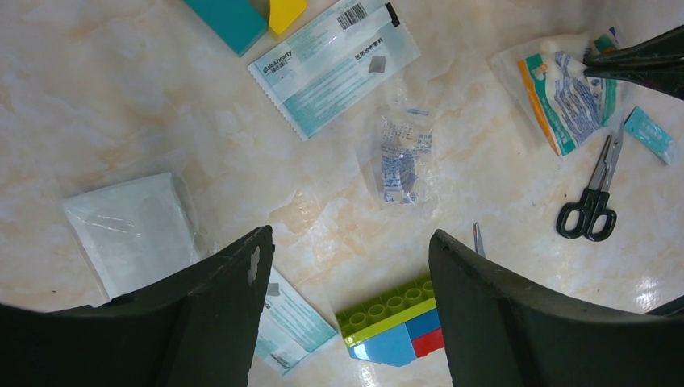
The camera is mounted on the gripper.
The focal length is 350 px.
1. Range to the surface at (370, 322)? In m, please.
0.270 meters
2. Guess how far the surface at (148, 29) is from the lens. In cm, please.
20.4 centimeters
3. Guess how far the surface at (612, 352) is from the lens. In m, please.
0.048 meters
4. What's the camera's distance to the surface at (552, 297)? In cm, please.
7.9 centimeters
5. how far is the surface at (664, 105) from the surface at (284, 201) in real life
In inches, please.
13.6 inches
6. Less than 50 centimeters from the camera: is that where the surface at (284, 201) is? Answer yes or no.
yes
